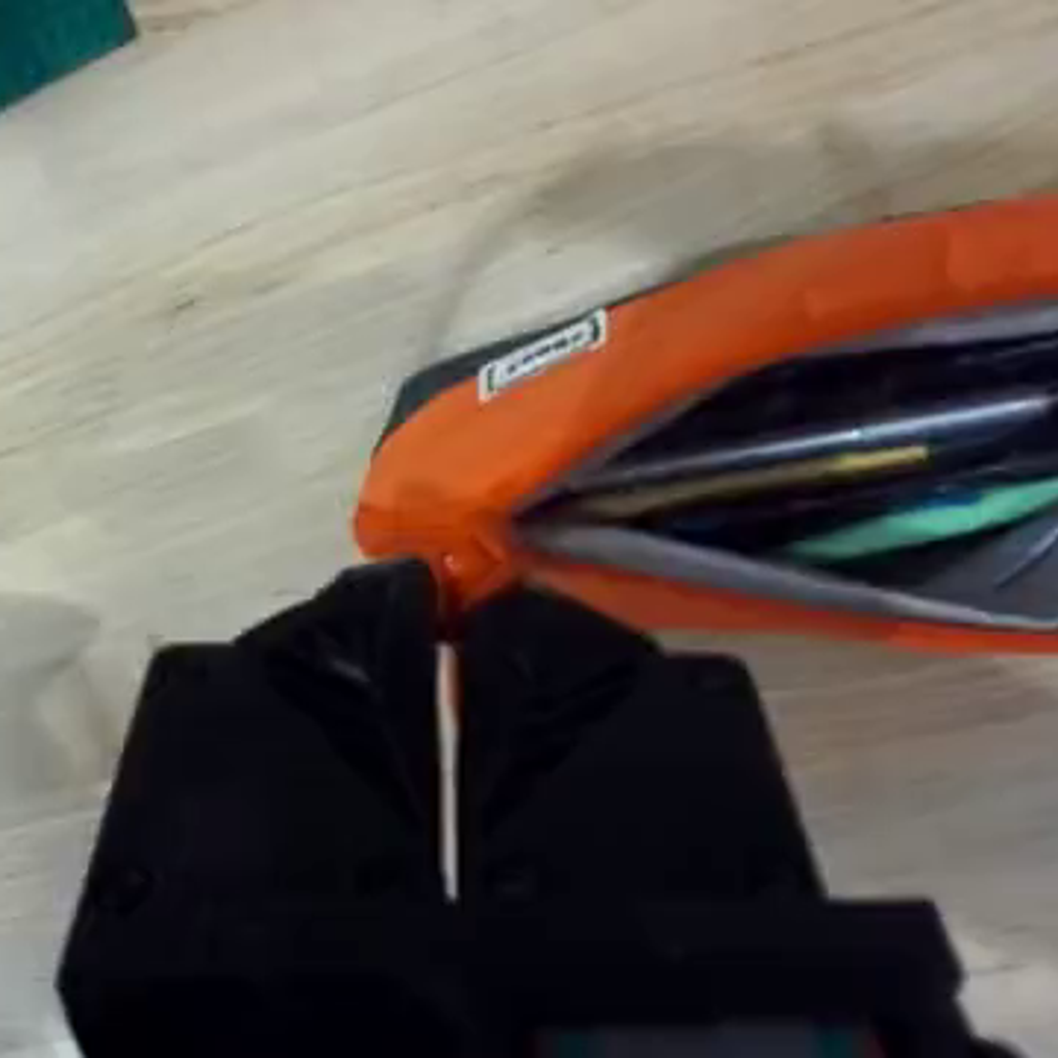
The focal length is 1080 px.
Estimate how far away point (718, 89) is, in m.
0.306
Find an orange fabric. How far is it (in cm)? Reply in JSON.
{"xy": [862, 280], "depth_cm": 23.1}
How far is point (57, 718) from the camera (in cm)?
38.1
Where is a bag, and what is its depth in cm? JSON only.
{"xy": [909, 436], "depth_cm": 26.9}
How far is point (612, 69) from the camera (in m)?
0.311
